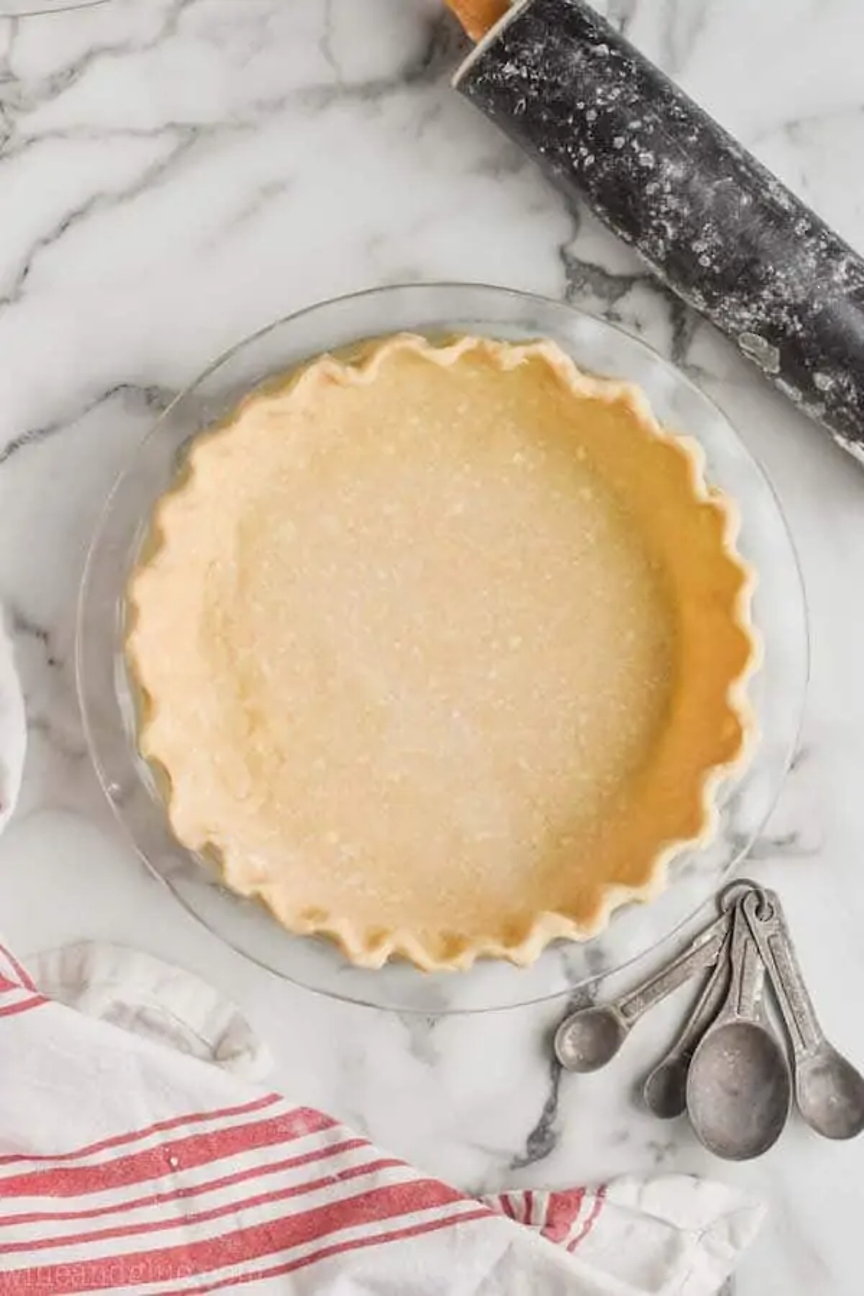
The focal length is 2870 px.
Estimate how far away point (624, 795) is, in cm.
105.5
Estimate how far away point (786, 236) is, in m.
1.011
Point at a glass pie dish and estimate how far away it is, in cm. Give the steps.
Location: (117, 687)
Edge pixels: (82, 630), (802, 658)
Span in the image = sqrt((802 - 82)^2 + (658 - 630)^2) = 721 px
True span: about 26.6 cm
Distance from the camera = focal length * true span / span in the image = 2870 * 26.6 / 721 = 105.9 cm
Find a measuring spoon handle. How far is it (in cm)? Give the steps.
Location: (784, 971)
Edge pixels: (756, 892), (811, 1053)
Span in the image = sqrt((811 - 756)^2 + (1053 - 892)^2) = 170 px
True span: about 6.4 cm
Distance from the camera = focal length * true span / span in the image = 2870 * 6.4 / 170 = 108.0 cm
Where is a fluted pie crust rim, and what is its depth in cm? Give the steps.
Location: (709, 667)
Edge pixels: (216, 861), (704, 473)
Span in the image = sqrt((704 - 216)^2 + (861 - 473)^2) = 623 px
True span: about 22.2 cm
Distance from the camera = focal length * true span / span in the image = 2870 * 22.2 / 623 = 102.3 cm
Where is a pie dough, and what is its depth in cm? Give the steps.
Location: (444, 650)
Edge pixels: (418, 965), (470, 339)
Span in the image = sqrt((470 - 418)^2 + (965 - 339)^2) = 628 px
True span: about 23.0 cm
Distance from the camera = focal length * true span / span in the image = 2870 * 23.0 / 628 = 105.1 cm
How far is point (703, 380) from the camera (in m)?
1.068
